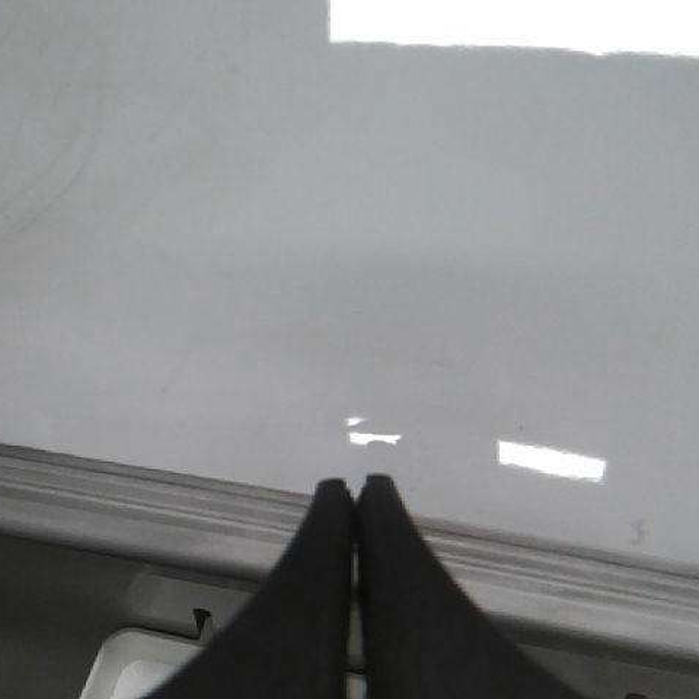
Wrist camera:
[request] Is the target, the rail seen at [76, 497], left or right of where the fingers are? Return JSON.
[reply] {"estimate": "left"}
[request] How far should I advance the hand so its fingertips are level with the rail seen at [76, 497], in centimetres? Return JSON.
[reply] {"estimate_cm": 3.8}
